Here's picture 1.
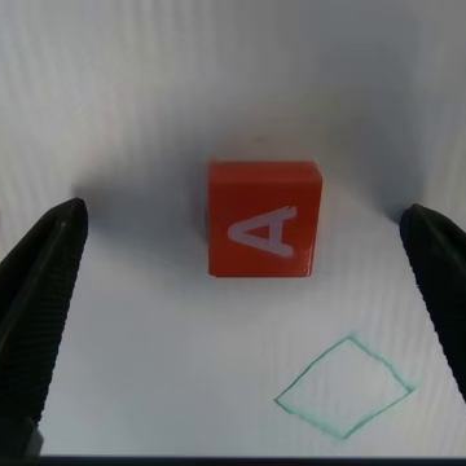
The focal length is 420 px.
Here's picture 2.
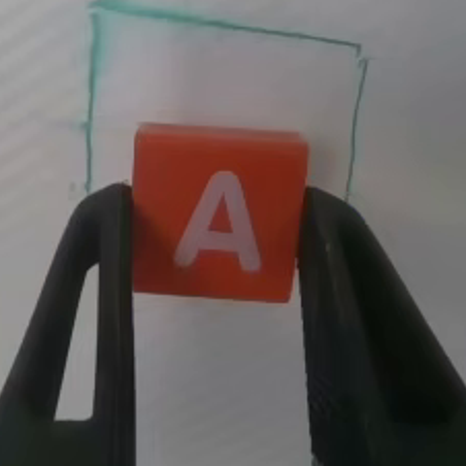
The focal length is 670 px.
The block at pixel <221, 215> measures 2.8 cm across.
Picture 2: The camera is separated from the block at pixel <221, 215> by 11.4 cm.
